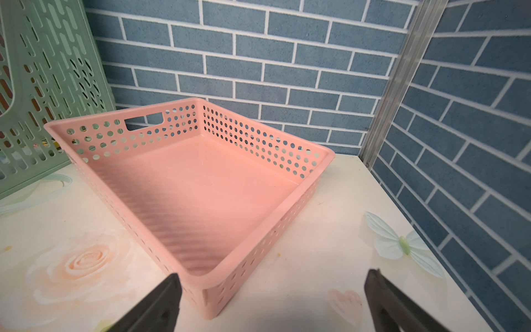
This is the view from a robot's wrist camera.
Quick sanity check: is the pink basket seen at column 207, row 181 closer than 0.16 metres to the end effector tips? No
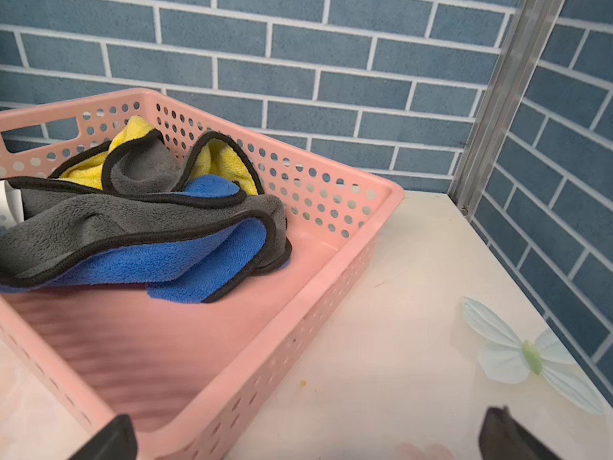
Quick sanity check: is the pink perforated plastic basket seen at column 185, row 366 closer than 0.075 metres to the end effector tips? No
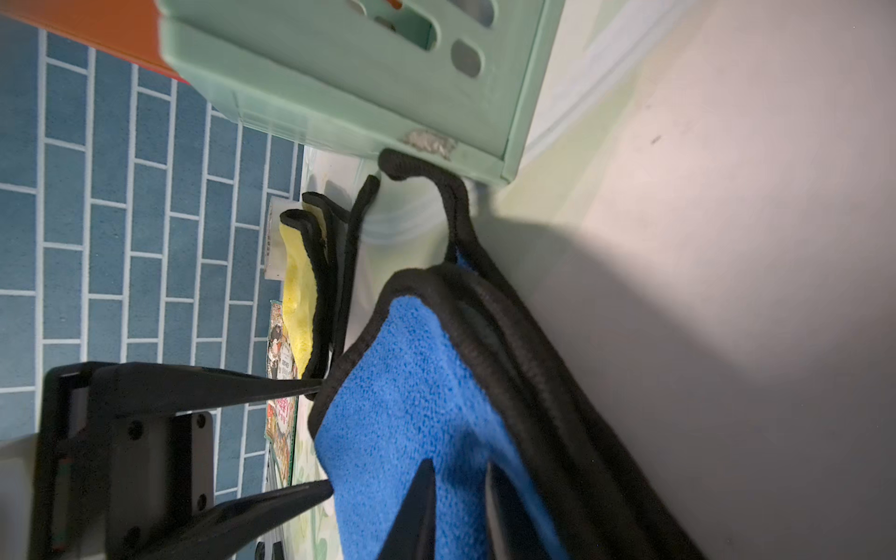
Quick sanity check: is the blue dishcloth seen at column 409, row 411 closer than 0.05 metres to the end effector tips? Yes
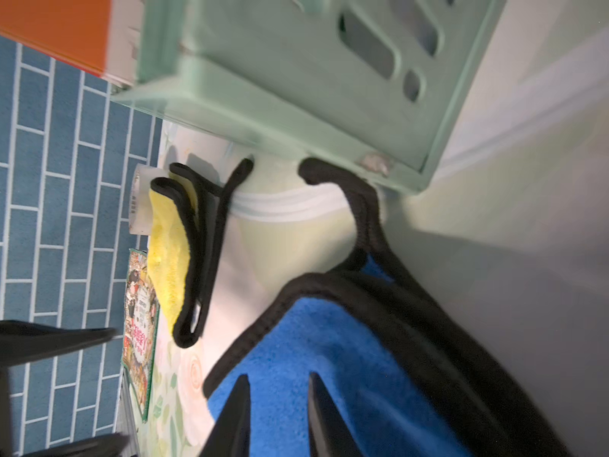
Quick sanity check: is the yellow plush cloth seen at column 167, row 261 closer than 0.3 metres to the end effector tips? Yes
